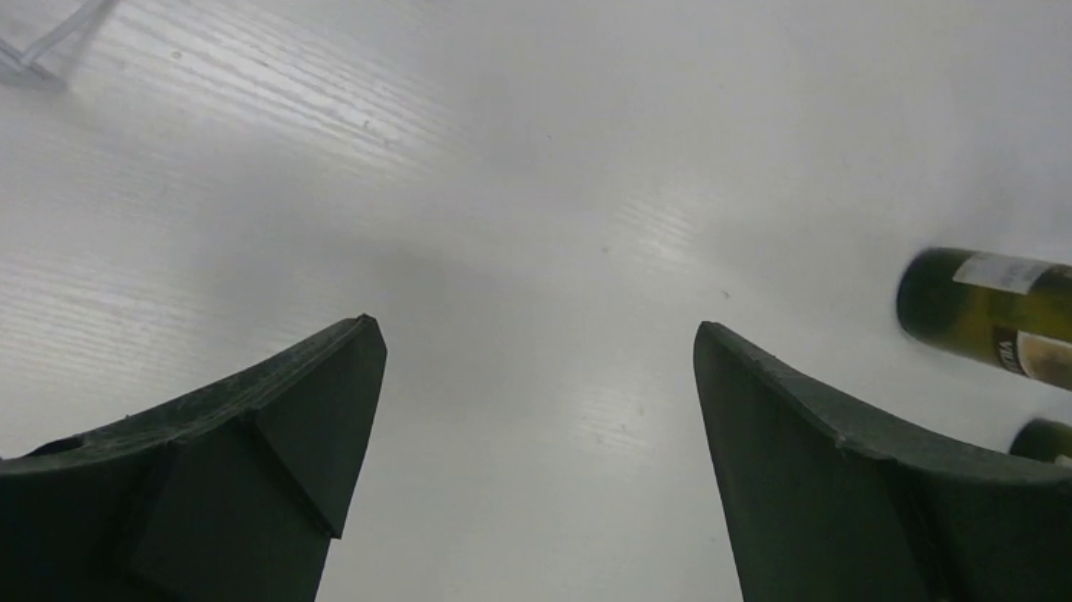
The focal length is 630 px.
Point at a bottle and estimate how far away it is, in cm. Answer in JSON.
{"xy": [1049, 320], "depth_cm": 35.9}
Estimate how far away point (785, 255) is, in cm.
39.9
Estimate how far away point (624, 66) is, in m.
0.33
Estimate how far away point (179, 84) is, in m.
0.25
